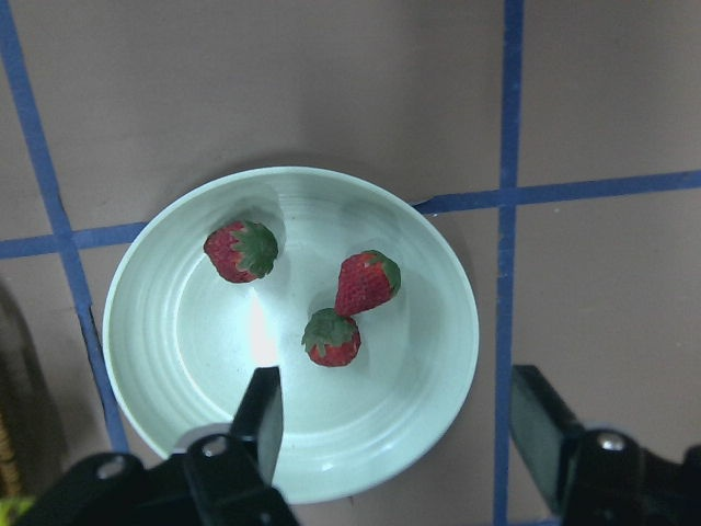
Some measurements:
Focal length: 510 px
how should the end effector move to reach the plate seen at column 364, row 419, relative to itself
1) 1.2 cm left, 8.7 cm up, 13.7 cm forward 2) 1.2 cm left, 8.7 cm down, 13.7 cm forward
2
